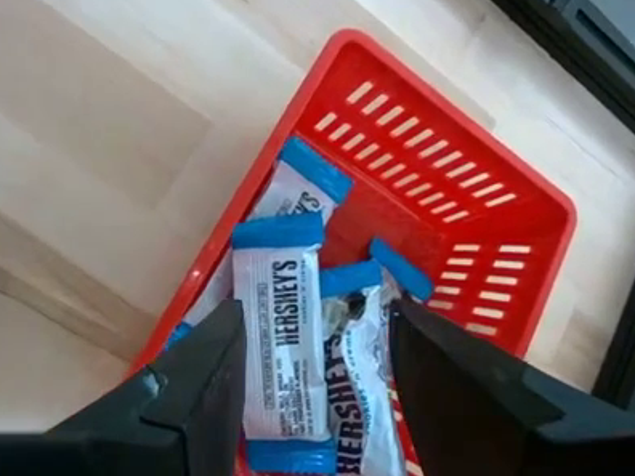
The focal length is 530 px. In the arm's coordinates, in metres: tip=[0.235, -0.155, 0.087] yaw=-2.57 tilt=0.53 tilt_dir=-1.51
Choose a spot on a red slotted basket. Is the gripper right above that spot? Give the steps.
Red slotted basket: at (461, 217)
Where the gripper would land: (238, 306)
Gap right in the image ≈ 0.094 m
Gap up in the image ≈ 0.037 m
Image right, in the arm's axes = (cos(yaw), sin(yaw)) = (cos(-2.57), sin(-2.57)) = (-0.841, -0.541)
Image up, in the arm's axes = (-sin(yaw), cos(yaw)) = (0.541, -0.841)
Move = gap right × image right + gap up × image up = 0.094 × (-0.841, -0.541) + 0.037 × (0.541, -0.841) = (-0.059, -0.082) m
Target = tip + move = (0.235, -0.155) + (-0.059, -0.082) = (0.176, -0.237) m
Distance to move = √((-0.059)² + (-0.082)²) = 0.101 m
Lined up (within 0.02 m)? 0.101 ≥ 0.02, so no
